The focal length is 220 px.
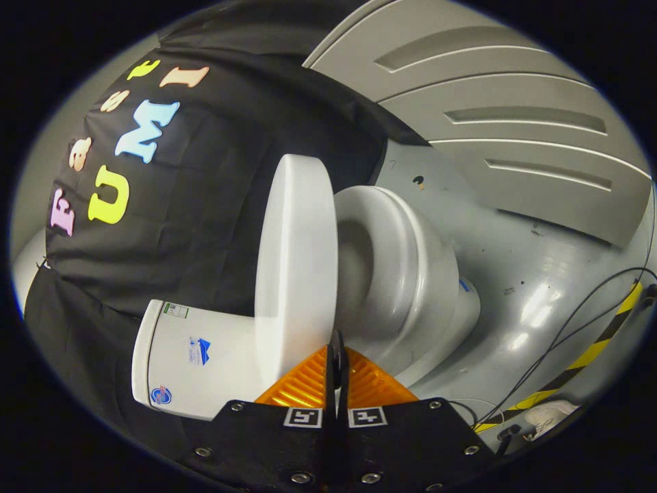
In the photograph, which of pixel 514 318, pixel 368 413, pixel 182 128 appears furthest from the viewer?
pixel 182 128

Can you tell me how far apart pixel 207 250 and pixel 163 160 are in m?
0.592

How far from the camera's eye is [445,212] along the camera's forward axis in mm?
644

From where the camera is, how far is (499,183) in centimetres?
30.6

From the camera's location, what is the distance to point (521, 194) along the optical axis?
0.287 meters

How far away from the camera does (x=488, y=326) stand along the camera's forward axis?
1.344ft

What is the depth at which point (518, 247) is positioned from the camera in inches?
16.39

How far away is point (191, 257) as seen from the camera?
38.54 inches

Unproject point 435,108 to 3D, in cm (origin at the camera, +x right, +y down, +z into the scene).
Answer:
(12.8, -20.0, 20.4)

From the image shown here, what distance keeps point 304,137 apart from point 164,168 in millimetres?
720

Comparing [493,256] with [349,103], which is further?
[349,103]

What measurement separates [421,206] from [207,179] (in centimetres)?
93.6

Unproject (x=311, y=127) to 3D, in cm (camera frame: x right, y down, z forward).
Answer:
(-9.6, -68.2, 96.8)

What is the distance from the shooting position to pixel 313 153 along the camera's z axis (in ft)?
3.331

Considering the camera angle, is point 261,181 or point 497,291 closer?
point 497,291

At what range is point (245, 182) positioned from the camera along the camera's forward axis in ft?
3.167

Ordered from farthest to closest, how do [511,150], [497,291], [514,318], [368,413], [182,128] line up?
[182,128], [497,291], [514,318], [511,150], [368,413]

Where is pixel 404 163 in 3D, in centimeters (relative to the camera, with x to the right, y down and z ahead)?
(32.6, -42.4, 88.8)

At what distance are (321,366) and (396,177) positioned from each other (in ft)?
3.075

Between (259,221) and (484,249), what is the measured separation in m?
0.936

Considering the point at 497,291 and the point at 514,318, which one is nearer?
the point at 514,318

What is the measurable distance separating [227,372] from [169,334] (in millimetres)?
167

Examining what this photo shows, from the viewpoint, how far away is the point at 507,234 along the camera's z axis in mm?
452
